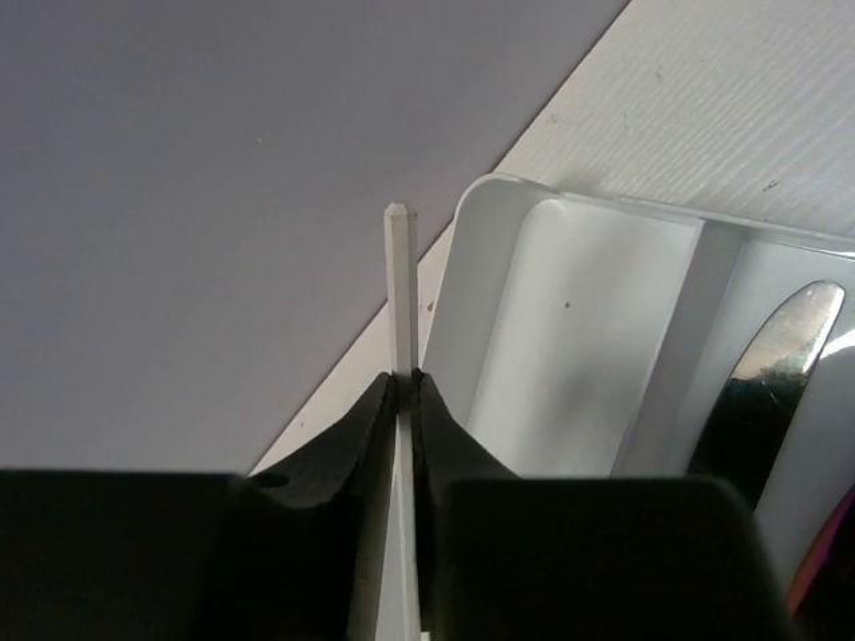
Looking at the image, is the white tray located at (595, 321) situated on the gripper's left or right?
right
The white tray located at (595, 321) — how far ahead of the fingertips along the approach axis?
0.036 metres
